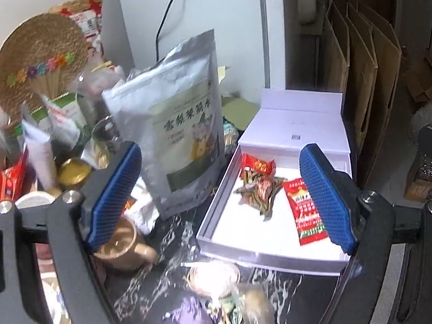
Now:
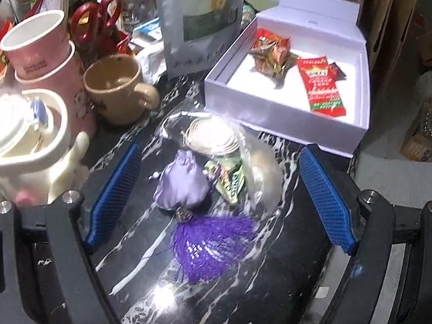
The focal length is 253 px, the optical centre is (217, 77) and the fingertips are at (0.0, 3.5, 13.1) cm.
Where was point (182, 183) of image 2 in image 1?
out of view
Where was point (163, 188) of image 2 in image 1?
out of view
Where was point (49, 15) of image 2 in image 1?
[40, 198]
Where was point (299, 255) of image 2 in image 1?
out of view
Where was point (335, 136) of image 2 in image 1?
[321, 267]
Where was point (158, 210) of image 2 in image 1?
out of view
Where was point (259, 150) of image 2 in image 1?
[252, 295]
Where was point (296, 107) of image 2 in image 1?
[282, 255]
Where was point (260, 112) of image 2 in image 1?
[250, 256]
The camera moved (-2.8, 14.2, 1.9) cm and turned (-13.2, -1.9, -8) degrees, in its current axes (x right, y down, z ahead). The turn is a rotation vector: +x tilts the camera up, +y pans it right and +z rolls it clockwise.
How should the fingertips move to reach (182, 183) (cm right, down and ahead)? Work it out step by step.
In image 1: out of view, so can't triangulate
Estimated depth ≈ 24.1 cm
Right of the camera ≈ -3.6 cm
Down from the camera ≈ 10.8 cm
Offset = (right, down, depth) - fingertips = (-3.6, 10.8, 24.1) - (0.0, 3.5, 13.1) = (-3.6, 7.3, 11.0) cm
Between the fingers? no
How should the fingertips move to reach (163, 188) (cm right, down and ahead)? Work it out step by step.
In image 1: out of view, so can't triangulate
Estimated depth ≈ 24.3 cm
Right of the camera ≈ -5.7 cm
Down from the camera ≈ 11.7 cm
Offset = (right, down, depth) - fingertips = (-5.7, 11.7, 24.3) - (0.0, 3.5, 13.1) = (-5.7, 8.2, 11.2) cm
Between the fingers? no
